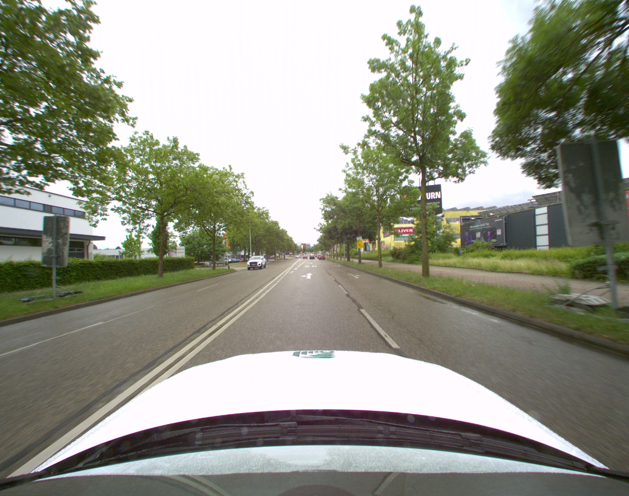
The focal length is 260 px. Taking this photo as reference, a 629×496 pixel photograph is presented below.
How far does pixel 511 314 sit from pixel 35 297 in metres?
15.2

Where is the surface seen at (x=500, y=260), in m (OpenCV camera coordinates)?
(11.86, 0.81, 16.64)

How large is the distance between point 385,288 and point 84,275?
19565 millimetres

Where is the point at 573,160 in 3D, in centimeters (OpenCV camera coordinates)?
(515, -173, 525)

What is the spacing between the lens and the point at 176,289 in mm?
14052

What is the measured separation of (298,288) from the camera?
11953 mm

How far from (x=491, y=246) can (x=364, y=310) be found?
2540 centimetres

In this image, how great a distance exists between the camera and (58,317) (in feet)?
25.8

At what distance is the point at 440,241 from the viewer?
2803 cm

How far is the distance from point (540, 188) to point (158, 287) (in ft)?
58.2

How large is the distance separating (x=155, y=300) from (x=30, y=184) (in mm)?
5800

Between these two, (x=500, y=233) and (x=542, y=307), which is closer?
(x=542, y=307)

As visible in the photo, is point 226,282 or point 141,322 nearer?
point 141,322

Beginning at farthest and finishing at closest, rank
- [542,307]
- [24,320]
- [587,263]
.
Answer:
[587,263]
[24,320]
[542,307]

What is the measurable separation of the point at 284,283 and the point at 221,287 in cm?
333

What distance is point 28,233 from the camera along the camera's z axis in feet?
81.9

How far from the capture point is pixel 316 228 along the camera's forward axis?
68.1 meters

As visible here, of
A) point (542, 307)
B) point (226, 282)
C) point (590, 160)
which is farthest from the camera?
point (226, 282)

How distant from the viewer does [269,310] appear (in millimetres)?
7087

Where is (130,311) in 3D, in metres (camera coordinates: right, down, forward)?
(-5.88, 2.00, 8.03)

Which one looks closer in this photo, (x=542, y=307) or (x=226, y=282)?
(x=542, y=307)

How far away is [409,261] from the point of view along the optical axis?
30.5 m

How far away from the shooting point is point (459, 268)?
62.1 ft
